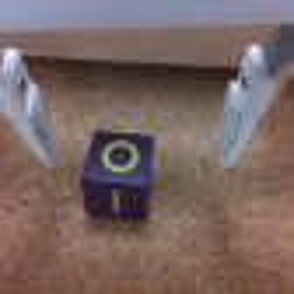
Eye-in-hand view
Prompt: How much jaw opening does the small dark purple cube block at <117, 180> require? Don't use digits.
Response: thirty-two millimetres

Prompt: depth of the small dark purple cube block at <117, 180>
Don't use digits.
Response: one hundred eighty-six millimetres

